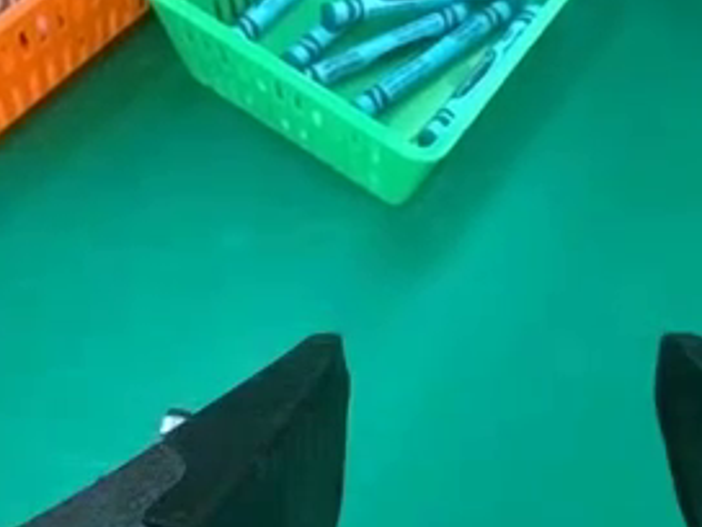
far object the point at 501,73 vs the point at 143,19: The point at 143,19
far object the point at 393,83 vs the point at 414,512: The point at 393,83
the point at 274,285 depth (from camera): 11 in
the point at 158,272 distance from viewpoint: 11 in
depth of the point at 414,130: 12 in
